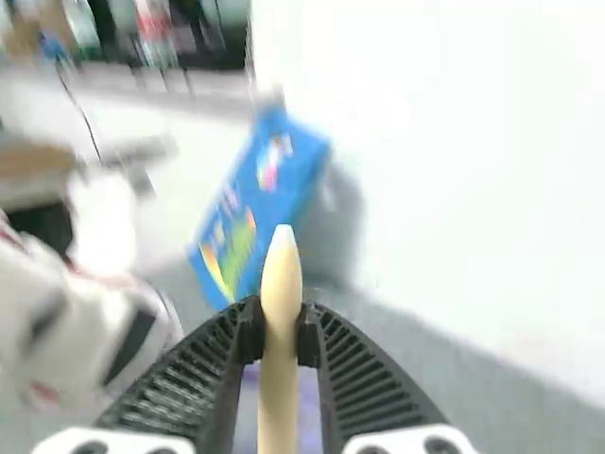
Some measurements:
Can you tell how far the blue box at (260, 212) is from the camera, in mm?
About 595 millimeters
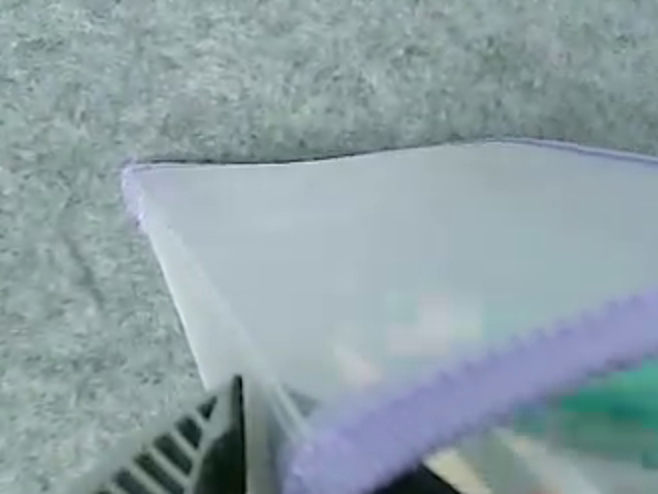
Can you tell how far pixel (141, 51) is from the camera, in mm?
About 300 millimeters
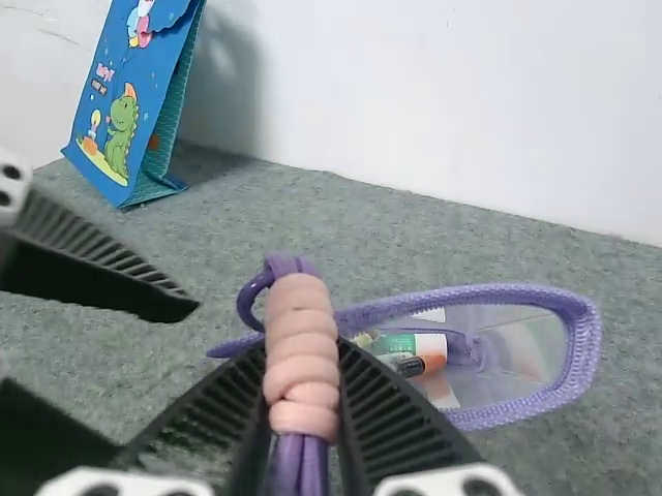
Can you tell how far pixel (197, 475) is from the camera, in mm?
About 75 millimeters
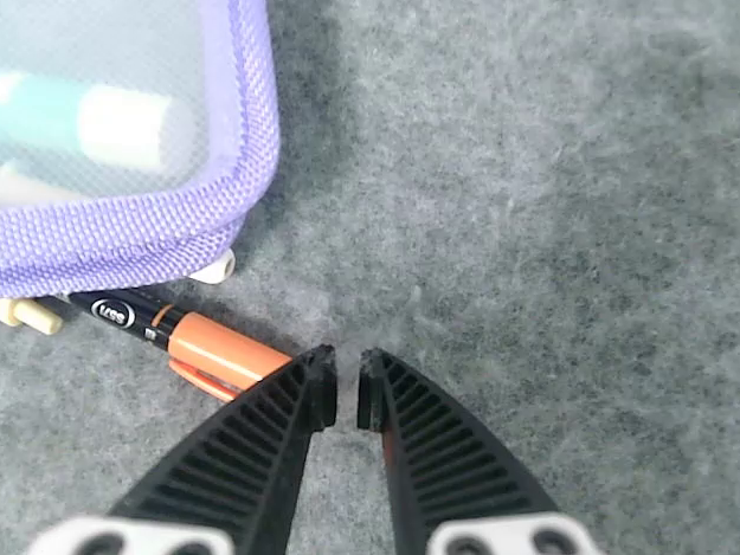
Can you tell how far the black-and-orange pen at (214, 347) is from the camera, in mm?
About 132 millimeters
